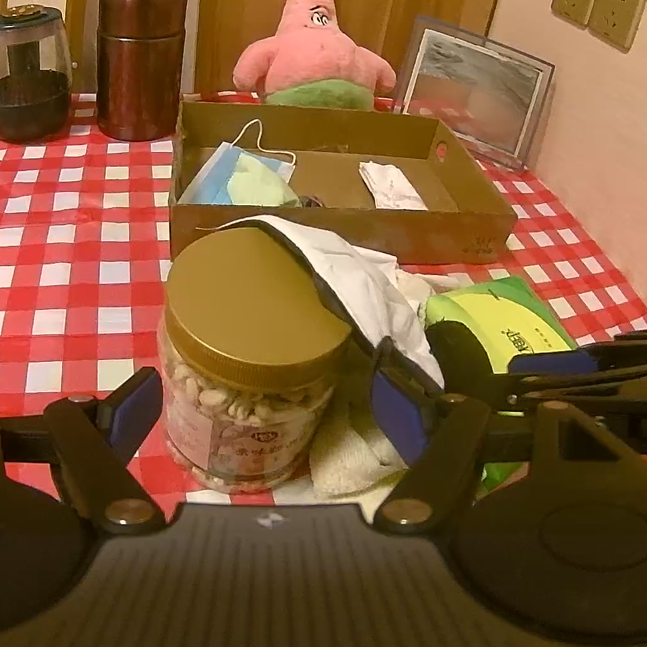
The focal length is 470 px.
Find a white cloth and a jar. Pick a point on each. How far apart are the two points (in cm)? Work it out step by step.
White cloth: at (384, 181), depth ≈ 51.7 cm
Jar: at (251, 347), depth ≈ 19.7 cm
Offset in the image plane ≈ 18.7 cm
Depth offset = 51.7 − 19.7 = 32.0 cm
Distance = √(offset in the image plane² + depth offset²) = √(18.7² + 32.0²) = 37.1 cm
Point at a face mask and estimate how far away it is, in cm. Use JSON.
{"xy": [237, 175], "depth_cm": 48.9}
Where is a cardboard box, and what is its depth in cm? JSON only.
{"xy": [466, 224], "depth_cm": 42.7}
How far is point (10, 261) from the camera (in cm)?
39.1
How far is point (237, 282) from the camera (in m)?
0.224
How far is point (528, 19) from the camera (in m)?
0.614
